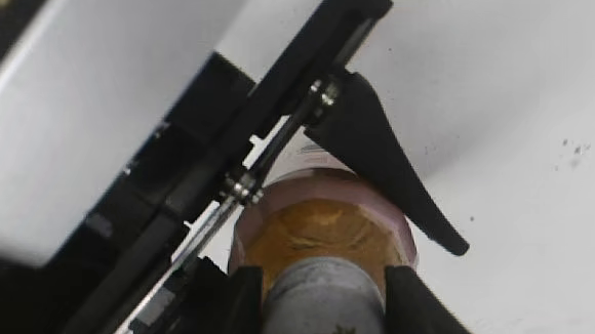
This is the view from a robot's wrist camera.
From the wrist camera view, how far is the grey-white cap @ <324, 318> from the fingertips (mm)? 17 millimetres
